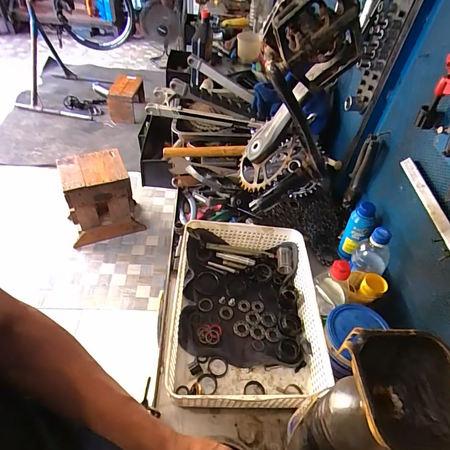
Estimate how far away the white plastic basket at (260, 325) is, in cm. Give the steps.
Endpoints: (249, 224), (249, 408)
Actual size: about 33.4 cm
Size in the image = 408 - 224 = 184 px
Focal length: about 320 px
Depth = focal length * actual size / size in the image = 320 * 33.4 / 184 = 58.1 cm
